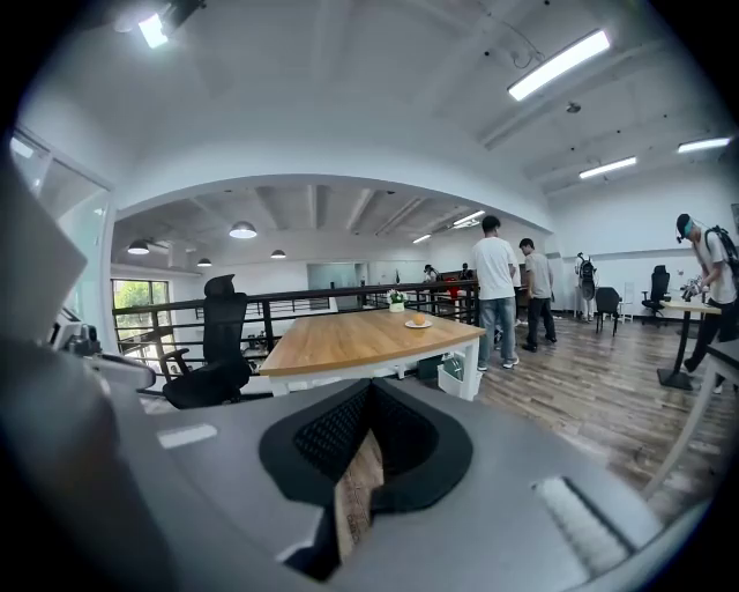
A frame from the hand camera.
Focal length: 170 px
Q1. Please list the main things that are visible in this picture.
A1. Table, plate, flowers, office chairs, railing, people, ceiling lights

Q2. Tell me if the plate at (417, 324) is farther away than the small potted plant at (396, 302). Yes or no?
A2. No

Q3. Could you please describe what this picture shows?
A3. A fisheye view shows a bright, open room with a wooden-topped table, black chairs, a dark railing and several people standing on a wood-patterned floor.

Q4. In terms of distance from the camera, does pixel (268, 177) exceed pixel (247, 288)? Yes or no?
A4. No

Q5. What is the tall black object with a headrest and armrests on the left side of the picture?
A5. An office chair

Q6. how far is it the small potted plant at (396, 302) to the plate at (417, 324)
A6. 0.49 m

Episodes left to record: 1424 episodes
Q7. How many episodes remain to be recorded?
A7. There are 1424 episodes left to record.

